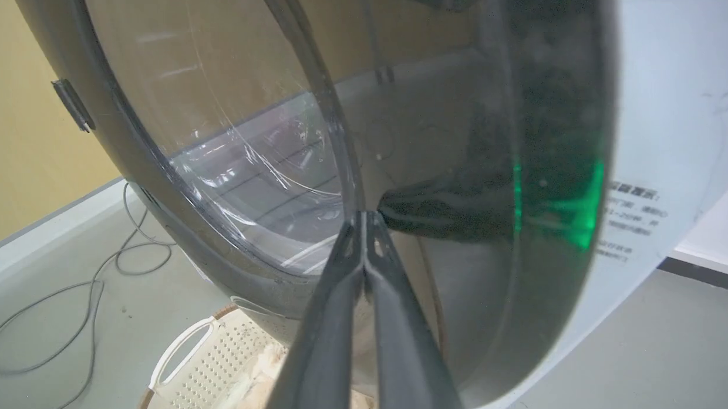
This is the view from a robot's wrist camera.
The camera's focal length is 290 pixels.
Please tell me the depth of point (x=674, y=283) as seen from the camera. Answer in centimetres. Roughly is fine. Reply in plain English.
From the lens, point (x=674, y=283) is about 62 centimeters away.
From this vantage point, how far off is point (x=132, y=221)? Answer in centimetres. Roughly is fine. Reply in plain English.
Seen from the camera, point (x=132, y=221) lies at a depth of 86 centimeters.
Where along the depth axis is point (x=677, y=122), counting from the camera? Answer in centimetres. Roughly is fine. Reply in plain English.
The estimated depth of point (x=677, y=122) from the camera is 11 centimeters.
